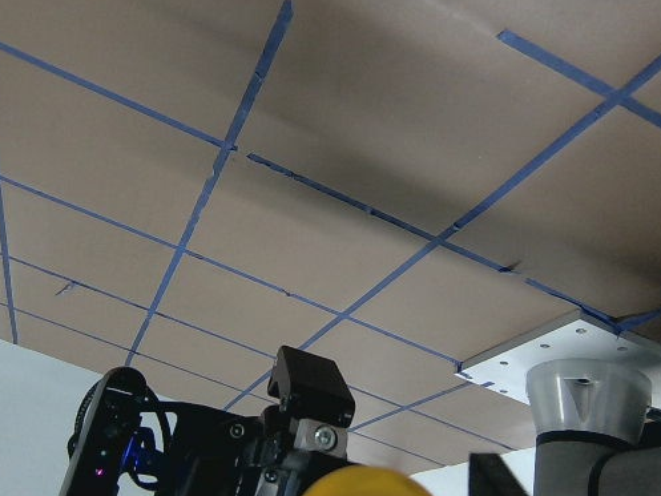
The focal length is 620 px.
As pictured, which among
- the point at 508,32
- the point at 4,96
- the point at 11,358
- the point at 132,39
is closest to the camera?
the point at 508,32

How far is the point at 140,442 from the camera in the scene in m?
0.314

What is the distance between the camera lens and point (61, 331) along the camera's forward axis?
3.852 ft

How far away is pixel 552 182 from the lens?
21.65 inches

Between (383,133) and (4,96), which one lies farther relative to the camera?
(4,96)

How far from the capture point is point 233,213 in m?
0.698

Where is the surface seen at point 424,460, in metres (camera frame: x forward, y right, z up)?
(1.365, 0.208, -0.470)

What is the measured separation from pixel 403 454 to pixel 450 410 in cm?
33.9

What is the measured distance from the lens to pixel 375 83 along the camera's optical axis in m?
0.496

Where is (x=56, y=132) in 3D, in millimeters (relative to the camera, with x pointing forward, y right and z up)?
(639, -287, 121)

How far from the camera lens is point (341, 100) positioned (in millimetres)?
519

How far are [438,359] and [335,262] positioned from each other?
0.269 metres

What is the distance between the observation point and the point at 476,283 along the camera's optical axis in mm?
714

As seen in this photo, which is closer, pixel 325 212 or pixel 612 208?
pixel 612 208

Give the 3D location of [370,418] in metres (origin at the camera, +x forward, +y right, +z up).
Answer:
(1.200, 0.077, -0.331)

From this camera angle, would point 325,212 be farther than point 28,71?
Yes

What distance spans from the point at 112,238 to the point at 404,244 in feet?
1.298

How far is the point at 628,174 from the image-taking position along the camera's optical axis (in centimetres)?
52.4

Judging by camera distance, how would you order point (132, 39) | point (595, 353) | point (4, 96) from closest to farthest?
1. point (132, 39)
2. point (4, 96)
3. point (595, 353)

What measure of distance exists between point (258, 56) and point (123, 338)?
786 millimetres

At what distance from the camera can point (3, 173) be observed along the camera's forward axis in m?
0.731

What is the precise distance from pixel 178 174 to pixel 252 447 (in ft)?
1.462

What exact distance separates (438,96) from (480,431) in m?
0.799
